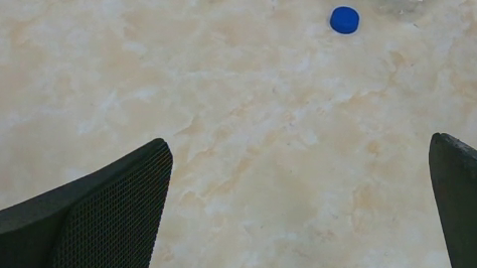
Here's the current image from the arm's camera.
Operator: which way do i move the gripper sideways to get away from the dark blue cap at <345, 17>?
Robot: left
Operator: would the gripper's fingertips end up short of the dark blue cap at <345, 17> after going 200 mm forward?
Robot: yes
